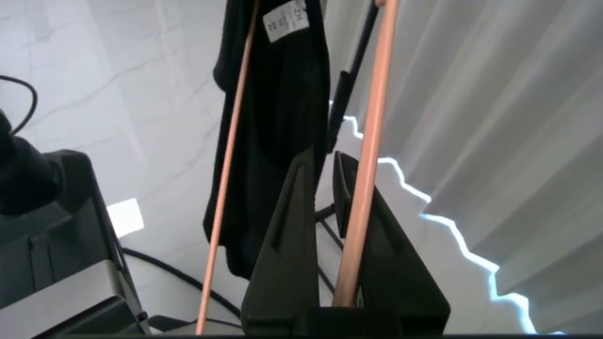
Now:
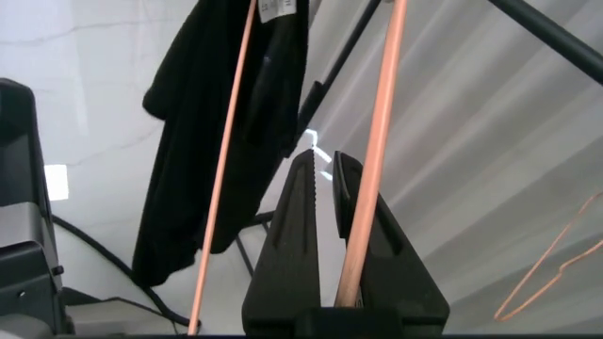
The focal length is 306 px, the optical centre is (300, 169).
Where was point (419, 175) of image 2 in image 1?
[475, 140]
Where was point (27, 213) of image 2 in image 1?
[106, 270]
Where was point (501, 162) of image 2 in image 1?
[571, 106]
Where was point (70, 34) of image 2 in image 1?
[111, 83]
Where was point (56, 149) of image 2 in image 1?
[121, 189]
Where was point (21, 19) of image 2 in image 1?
[71, 81]
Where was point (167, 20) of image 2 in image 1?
[190, 45]
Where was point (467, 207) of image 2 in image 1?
[539, 164]
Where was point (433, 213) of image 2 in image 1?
[500, 177]
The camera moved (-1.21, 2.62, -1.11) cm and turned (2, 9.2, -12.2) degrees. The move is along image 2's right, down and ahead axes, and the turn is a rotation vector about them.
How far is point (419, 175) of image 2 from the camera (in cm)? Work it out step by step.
Match in image 1: (475, 140)
Lens distortion: small
Corrected for the turn = (475, 140) rotated by (-2, -9.2, 12.2) degrees = (416, 182)
Parallax in y = 182 − 175 = 7 px, too small to triangulate
Depth ≈ 125.5 cm
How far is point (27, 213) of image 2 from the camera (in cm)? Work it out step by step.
Match in image 1: (106, 270)
Lens distortion: too large to triangulate
Depth ≈ 31.5 cm
